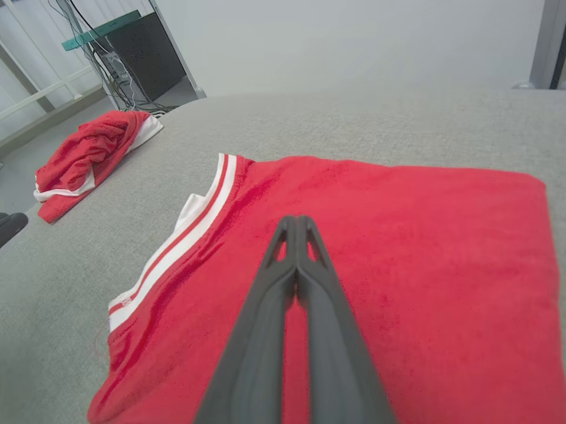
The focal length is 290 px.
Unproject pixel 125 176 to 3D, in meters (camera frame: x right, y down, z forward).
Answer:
(-0.196, -0.044, 0.364)

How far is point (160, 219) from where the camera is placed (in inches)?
10.48

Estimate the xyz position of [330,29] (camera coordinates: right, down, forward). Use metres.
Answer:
(0.101, -0.395, 0.605)

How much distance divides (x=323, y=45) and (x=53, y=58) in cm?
268.1

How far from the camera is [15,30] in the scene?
209.6 centimetres

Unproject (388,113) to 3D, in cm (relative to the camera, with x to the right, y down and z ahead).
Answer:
(10.7, -10.0, 28.4)

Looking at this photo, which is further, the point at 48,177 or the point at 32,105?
the point at 32,105

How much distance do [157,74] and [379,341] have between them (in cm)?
223.0

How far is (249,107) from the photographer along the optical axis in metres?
0.418

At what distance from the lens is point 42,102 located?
2357mm

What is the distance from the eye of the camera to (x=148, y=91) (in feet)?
6.164

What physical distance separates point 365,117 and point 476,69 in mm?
368

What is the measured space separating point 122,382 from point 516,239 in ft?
0.658

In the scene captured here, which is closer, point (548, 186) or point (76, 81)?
point (548, 186)

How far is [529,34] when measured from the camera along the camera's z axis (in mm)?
414

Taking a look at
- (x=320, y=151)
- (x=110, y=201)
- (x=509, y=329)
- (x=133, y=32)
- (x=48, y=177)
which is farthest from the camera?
(x=133, y=32)

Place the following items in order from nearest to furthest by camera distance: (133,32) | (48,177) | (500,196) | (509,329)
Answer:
1. (509,329)
2. (500,196)
3. (48,177)
4. (133,32)

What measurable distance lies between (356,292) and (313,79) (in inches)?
27.68

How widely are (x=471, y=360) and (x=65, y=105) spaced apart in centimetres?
313.8

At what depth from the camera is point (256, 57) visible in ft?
2.573

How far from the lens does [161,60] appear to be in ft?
6.335

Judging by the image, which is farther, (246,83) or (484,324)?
(246,83)

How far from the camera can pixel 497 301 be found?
102 mm
